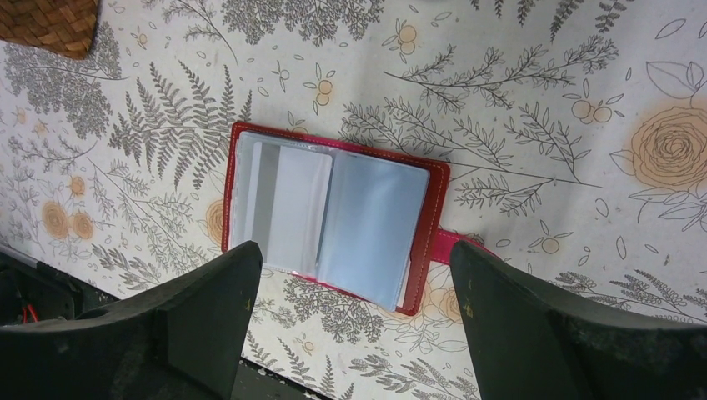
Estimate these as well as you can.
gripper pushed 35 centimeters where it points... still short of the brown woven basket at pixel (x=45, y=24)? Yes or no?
no

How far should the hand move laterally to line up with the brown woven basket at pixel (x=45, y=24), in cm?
left 23.1 centimeters

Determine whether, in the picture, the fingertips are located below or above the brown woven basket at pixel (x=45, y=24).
below

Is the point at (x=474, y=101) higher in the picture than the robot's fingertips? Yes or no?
yes

